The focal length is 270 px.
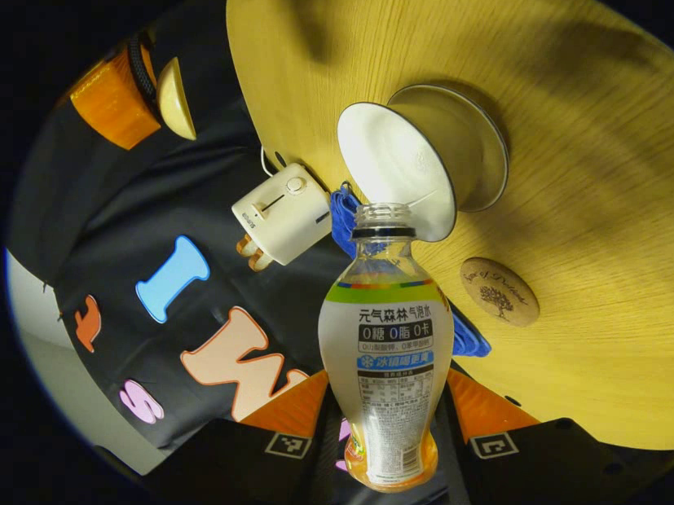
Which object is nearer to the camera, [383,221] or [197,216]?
[383,221]

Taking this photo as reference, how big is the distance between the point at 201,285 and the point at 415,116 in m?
0.775

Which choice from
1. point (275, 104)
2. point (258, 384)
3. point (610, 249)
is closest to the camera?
point (610, 249)

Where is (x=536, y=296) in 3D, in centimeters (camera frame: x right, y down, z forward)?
(14.3, 3.6, 14.6)

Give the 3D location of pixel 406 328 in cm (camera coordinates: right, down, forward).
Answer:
(2.4, 3.1, 8.6)

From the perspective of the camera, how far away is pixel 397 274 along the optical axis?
9.9 centimetres

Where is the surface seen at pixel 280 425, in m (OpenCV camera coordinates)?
(-0.025, 0.071, 0.075)

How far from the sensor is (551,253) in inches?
4.36

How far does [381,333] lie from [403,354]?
0.012 m

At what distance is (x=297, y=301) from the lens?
0.708 metres

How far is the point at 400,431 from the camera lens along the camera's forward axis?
0.278 ft

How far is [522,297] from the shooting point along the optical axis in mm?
156

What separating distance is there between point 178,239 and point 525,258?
84.0cm

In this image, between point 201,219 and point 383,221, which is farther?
point 201,219

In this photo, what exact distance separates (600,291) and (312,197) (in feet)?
1.352

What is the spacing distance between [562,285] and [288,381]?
2.278ft

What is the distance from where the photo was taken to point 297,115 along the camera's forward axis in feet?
1.012

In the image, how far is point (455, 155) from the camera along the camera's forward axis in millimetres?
87

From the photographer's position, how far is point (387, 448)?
0.285ft

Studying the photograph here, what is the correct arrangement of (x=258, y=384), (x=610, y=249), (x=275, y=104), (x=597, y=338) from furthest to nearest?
1. (x=258, y=384)
2. (x=275, y=104)
3. (x=597, y=338)
4. (x=610, y=249)

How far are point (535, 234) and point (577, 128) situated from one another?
7.8cm

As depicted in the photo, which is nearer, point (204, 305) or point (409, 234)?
point (409, 234)

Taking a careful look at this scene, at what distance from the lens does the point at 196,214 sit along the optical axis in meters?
0.704
